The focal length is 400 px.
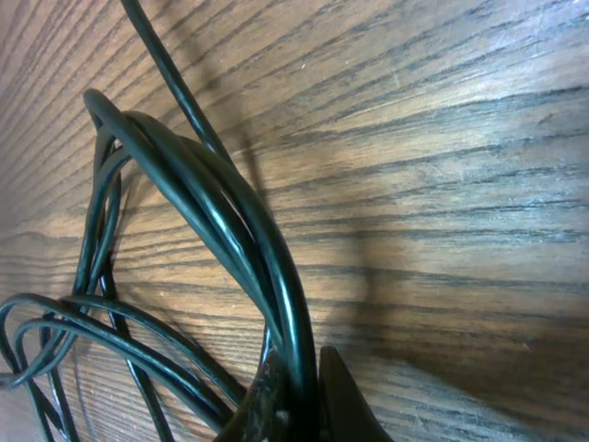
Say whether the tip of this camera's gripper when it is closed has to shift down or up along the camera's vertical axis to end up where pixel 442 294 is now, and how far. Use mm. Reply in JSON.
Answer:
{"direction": "up", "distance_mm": 18}

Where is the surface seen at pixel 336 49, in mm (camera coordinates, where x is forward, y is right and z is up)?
(94, 10, 41)

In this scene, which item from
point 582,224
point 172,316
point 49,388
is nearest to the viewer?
point 582,224

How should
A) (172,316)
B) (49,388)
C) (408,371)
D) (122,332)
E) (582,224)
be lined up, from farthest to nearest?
(49,388) > (122,332) > (172,316) > (408,371) > (582,224)

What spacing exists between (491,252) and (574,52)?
0.129 ft

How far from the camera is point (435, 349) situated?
9.1 cm

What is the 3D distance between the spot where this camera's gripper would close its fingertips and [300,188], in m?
0.045

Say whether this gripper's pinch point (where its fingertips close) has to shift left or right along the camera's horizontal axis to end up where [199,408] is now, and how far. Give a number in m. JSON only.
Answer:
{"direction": "left", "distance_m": 0.039}

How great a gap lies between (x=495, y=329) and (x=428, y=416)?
0.030m

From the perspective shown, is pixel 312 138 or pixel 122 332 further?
pixel 122 332

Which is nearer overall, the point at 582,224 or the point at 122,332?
the point at 582,224

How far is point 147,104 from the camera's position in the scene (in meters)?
0.145

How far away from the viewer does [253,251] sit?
0.076 m

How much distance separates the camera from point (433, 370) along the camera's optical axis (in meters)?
0.092

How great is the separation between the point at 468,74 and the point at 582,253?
0.040m

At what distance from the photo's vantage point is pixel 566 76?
67 millimetres

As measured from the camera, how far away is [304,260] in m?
0.111

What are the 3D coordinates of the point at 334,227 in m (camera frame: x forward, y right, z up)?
(0.103, 0.011, -0.002)

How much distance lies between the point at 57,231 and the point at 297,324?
0.187 m

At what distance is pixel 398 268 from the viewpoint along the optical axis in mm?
94

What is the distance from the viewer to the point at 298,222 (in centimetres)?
11.0

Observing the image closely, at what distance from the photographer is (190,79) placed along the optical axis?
0.129 meters

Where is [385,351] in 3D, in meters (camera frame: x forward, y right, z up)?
(0.100, 0.023, -0.033)

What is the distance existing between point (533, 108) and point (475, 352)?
0.052 metres

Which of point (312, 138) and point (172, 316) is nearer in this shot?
point (312, 138)

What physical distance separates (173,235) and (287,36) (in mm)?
82

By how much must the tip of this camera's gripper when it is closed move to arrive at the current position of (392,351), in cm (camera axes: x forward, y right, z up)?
(0.4, 2.0, 0.2)
